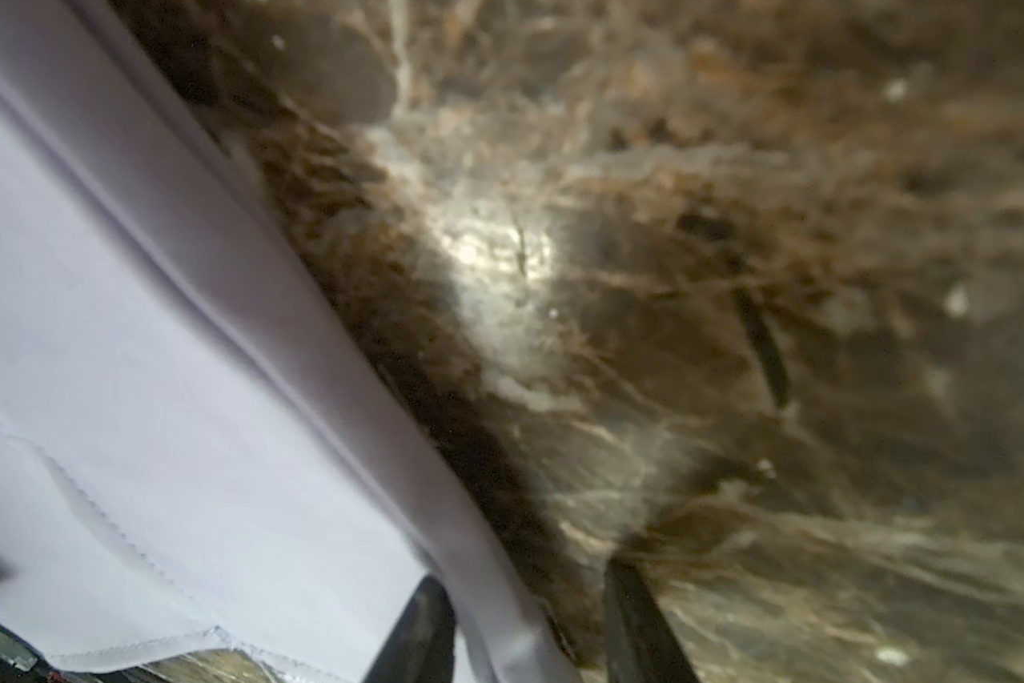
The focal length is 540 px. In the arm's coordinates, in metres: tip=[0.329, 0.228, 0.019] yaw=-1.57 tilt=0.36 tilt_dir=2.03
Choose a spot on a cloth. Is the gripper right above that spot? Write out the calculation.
Cloth: at (70, 379)
Spot straight below the gripper: (530, 602)
Gap right in the picture ≈ -0.086 m
Gap up in the picture ≈ 0.028 m
Picture right, in the arm's axes = (cos(yaw), sin(yaw)) = (cos(-1.57), sin(-1.57)) = (0.001, -1.000)
Picture up, in the arm's axes = (-sin(yaw), cos(yaw)) = (1.000, 0.001)
Move = gap right * picture right + gap up * picture up = -0.086 * (0.001, -1.000) + 0.028 * (1.000, 0.001) = (0.028, 0.086) m
New position = tip + move = (0.329, 0.228) + (0.028, 0.086) = (0.357, 0.314) m
Length of the move = sqrt(0.028^2 + 0.086^2) = 0.090 m
Lined up (within 0.02 m)? 0.090 >= 0.02, so no
